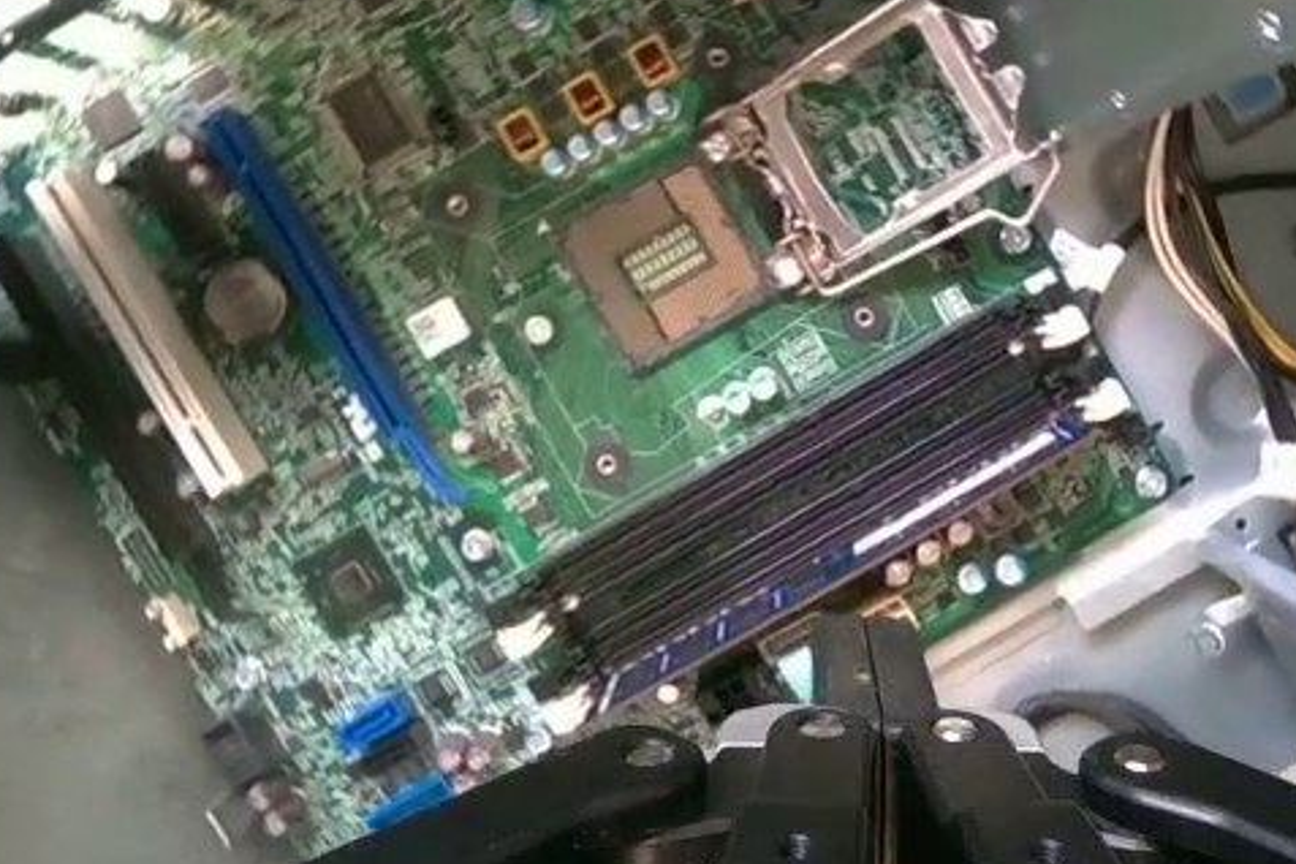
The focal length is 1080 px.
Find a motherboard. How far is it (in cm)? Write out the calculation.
Pixel: (482, 389)
Edge pixels: (100, 521), (1014, 84)
Size in pixels = √((1014 − 100)² + (521 − 84)²) = 1013 px
Real size ≈ 25.0 cm
Depth = focal length × real size / size in pixels = 1080 × 25.0 / 1013 = 26.7 cm
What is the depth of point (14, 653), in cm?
23.1
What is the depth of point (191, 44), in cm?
26.4
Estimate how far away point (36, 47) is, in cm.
26.3
